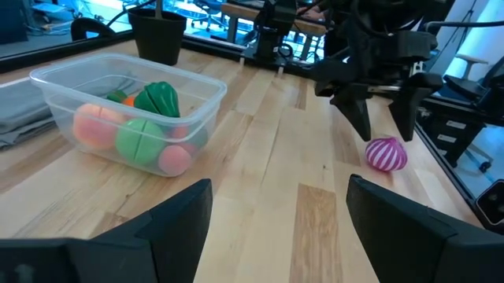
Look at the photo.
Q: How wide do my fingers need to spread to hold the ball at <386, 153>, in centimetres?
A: Approx. 5.4cm
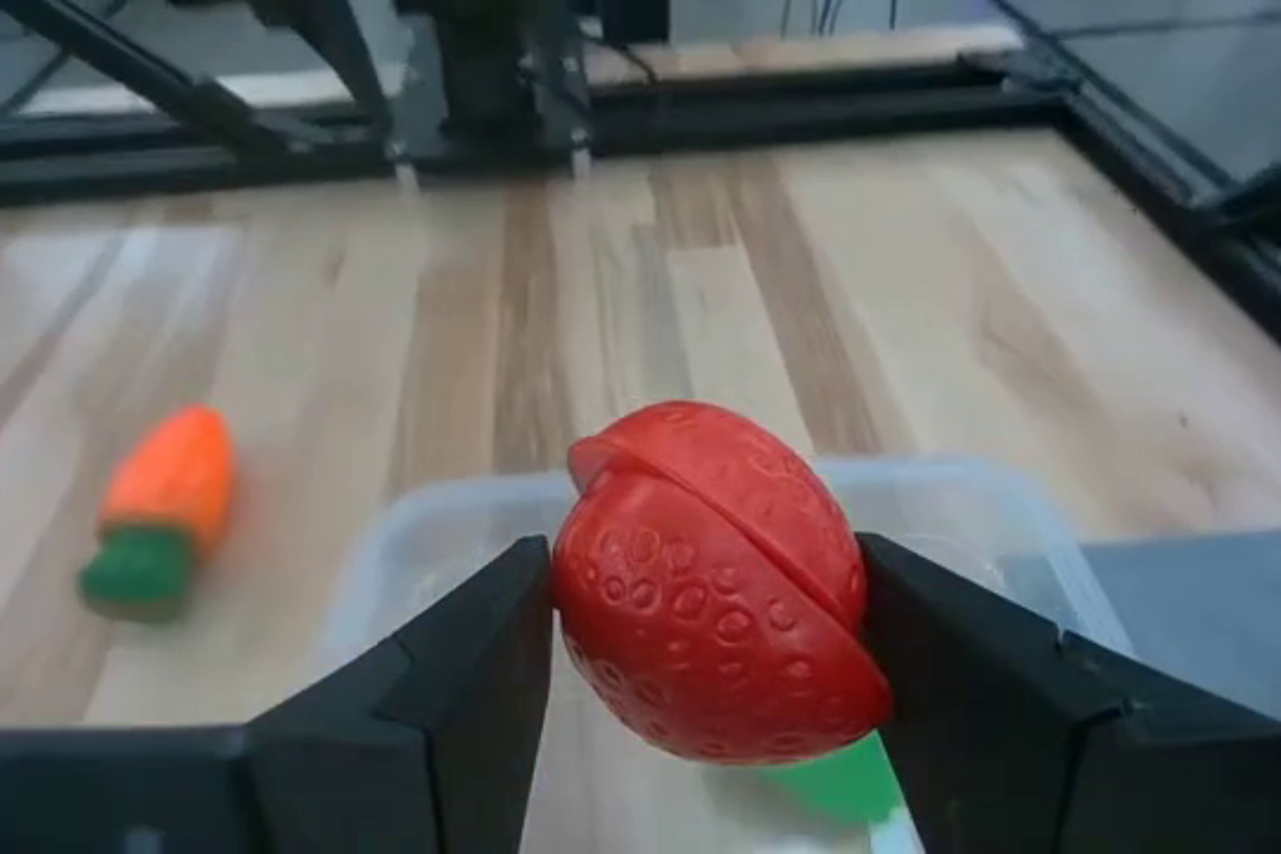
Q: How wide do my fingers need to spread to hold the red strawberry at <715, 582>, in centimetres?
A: Approx. 3.8cm
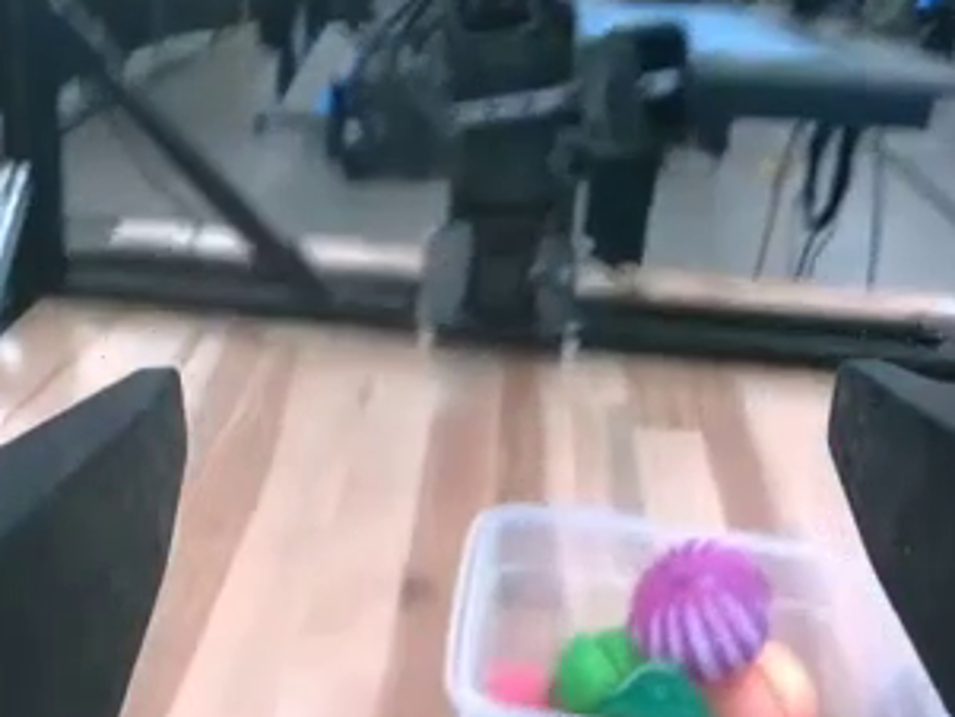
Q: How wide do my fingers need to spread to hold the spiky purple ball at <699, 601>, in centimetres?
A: Approx. 5.6cm
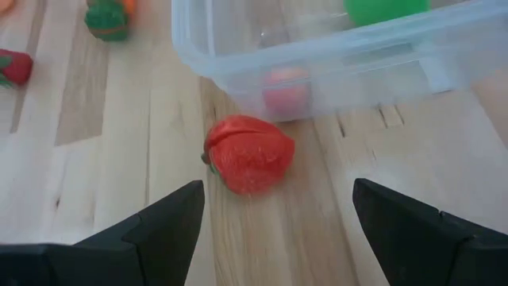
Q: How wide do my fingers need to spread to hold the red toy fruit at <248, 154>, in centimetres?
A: Approx. 4.8cm
